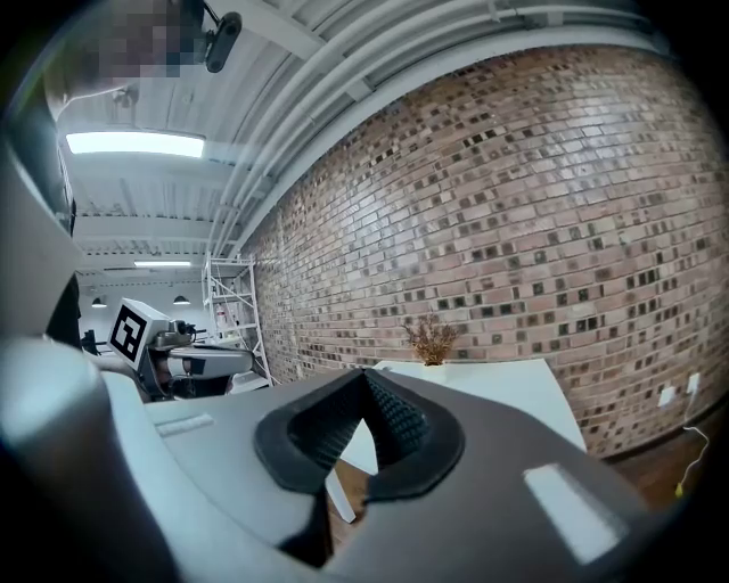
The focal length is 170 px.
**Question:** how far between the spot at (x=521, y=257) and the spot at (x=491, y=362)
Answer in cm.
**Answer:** Around 45.5 cm.

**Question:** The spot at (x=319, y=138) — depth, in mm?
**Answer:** Around 1250 mm.

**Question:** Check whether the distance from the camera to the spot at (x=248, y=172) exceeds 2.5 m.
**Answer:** No.

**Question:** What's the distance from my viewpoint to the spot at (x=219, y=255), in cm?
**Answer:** Around 311.0 cm.

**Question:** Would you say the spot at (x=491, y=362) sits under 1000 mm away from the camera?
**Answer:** Yes.

